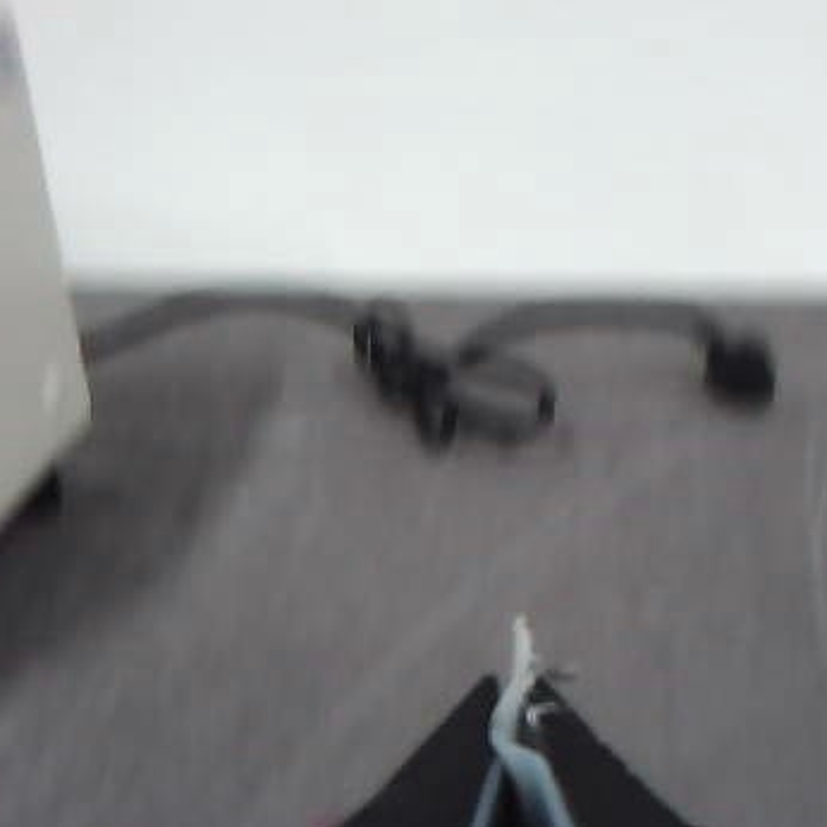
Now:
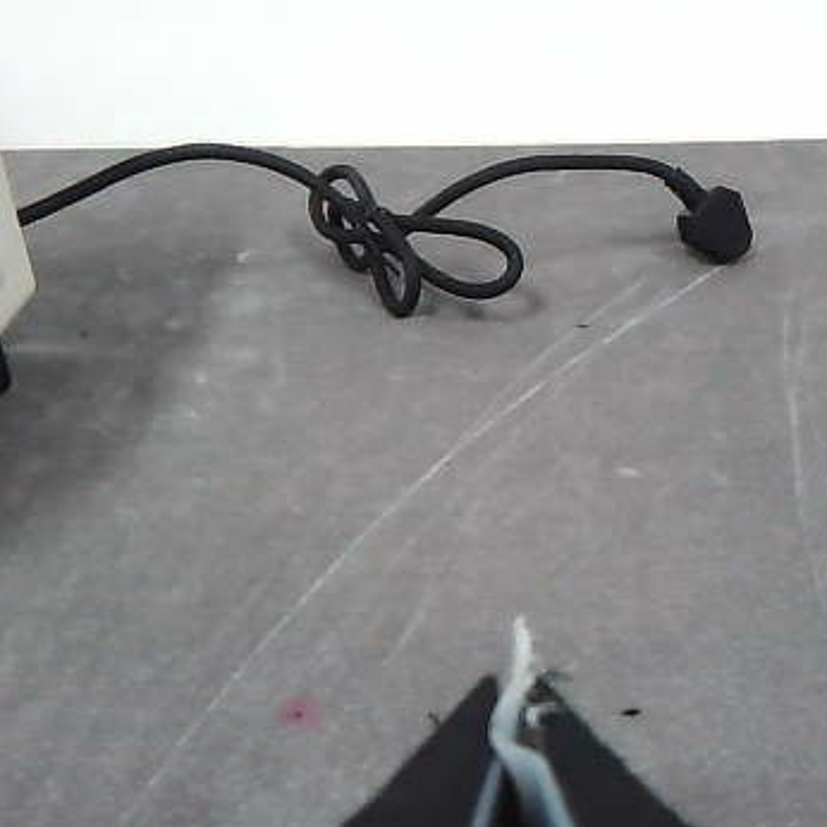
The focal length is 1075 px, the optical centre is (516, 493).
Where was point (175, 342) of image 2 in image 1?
[221, 472]
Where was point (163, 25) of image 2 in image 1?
[226, 176]
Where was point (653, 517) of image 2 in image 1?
[679, 651]
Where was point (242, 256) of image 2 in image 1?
[289, 389]
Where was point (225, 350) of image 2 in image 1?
[268, 479]
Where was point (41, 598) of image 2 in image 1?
[84, 711]
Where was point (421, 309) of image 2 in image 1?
[457, 443]
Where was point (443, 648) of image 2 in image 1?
hidden
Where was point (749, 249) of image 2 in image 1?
[773, 395]
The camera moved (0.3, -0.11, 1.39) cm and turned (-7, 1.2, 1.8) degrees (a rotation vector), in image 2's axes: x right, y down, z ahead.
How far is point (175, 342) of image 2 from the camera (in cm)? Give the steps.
Match in image 1: (221, 472)
Lens distortion: small
With the camera's turn undone = (221, 472) rotated by (7, -1.2, -1.8) degrees = (191, 349)
Parallax in x = 191 − 175 = 16 px
Pixels from centre = 191 − 516 = -325 px
Depth = (focal length × move right − pixels from centre × move ahead) ÷ parallax = (1075 × 0.3 − (-325) × 1.39) ÷ 16 = (322.5 − (-451.75)) ÷ 16 = 774.25 ÷ 16 = 48.4 cm
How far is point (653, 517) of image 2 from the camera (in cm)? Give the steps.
Match in image 1: (679, 651)
Lens distortion: small
With the camera's turn undone = (679, 651) rotated by (7, -1.2, -1.8) degrees = (657, 514)
Parallax in x = 657 − 653 = 4 px, too small to triangulate
Depth by eye ≈ 36.1 cm
